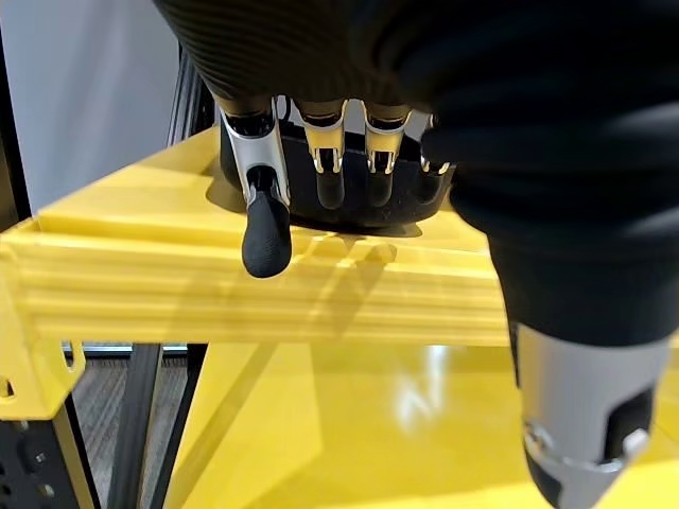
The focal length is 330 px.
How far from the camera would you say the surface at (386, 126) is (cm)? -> 13.7
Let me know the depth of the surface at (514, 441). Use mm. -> 491
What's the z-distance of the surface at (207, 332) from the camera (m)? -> 0.136
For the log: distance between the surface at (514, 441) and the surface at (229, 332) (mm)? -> 512
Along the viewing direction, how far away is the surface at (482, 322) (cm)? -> 16.5
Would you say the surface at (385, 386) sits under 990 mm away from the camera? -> Yes
